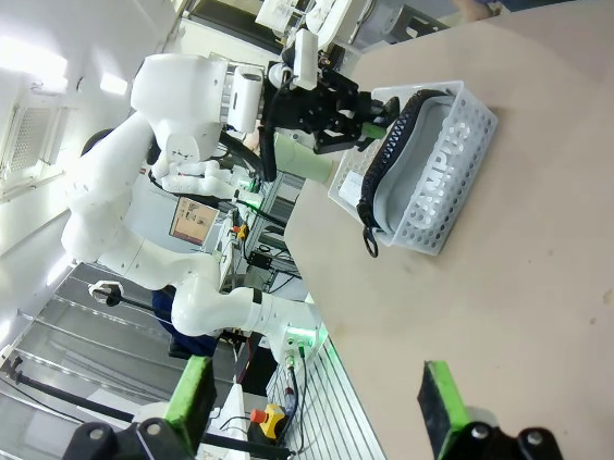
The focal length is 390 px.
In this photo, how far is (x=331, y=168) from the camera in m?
0.970

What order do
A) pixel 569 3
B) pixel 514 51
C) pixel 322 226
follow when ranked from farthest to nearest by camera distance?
pixel 322 226, pixel 514 51, pixel 569 3

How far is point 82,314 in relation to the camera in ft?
11.544

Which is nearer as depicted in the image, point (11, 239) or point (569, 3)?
point (569, 3)

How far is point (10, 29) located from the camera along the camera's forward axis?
1.625 meters

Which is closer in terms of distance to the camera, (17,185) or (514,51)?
(514,51)

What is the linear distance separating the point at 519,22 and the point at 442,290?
377 millimetres

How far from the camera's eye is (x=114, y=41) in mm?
3280

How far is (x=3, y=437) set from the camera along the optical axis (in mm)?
2040

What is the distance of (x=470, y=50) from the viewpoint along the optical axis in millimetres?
524

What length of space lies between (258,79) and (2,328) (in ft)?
11.325

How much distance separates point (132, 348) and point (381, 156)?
3.813 metres

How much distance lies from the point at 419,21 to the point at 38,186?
131.35 inches

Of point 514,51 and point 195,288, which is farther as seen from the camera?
point 195,288

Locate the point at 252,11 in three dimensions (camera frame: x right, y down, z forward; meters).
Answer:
(-0.807, -3.335, 5.314)

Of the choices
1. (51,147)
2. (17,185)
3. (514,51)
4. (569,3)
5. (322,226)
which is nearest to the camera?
(569,3)

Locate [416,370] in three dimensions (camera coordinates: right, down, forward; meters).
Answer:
(0.127, 0.160, 0.422)

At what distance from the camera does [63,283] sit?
3.701m

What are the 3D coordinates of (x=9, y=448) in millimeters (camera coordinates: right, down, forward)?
(-2237, 1629, 2001)

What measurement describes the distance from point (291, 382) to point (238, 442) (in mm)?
359

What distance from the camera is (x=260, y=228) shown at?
2433mm

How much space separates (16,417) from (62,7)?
3151mm

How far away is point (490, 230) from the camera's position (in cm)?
39.2
